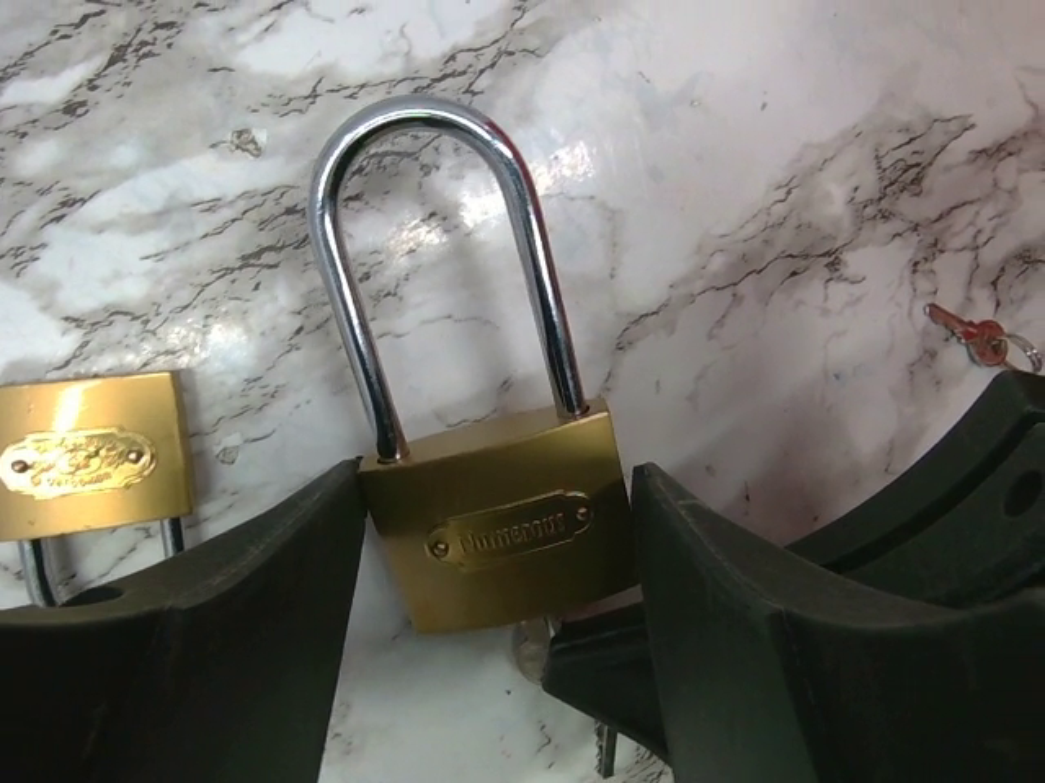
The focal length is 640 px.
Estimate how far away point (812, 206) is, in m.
0.181
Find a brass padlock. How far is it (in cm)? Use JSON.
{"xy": [502, 514], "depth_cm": 13.8}
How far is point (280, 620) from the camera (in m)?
0.097
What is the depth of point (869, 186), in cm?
18.6
